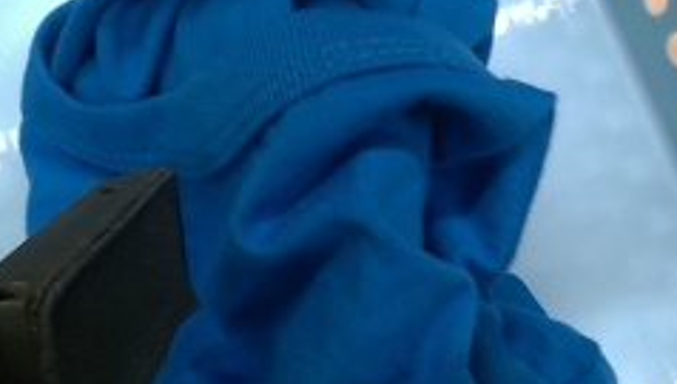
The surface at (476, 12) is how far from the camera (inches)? approximately 4.5 in
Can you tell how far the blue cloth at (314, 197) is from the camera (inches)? approximately 3.3 in
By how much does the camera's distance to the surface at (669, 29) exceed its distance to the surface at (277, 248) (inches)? approximately 2.6 in
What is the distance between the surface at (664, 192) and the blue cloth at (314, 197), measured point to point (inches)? approximately 4.8 in
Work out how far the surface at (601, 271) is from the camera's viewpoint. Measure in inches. approximately 6.2 in
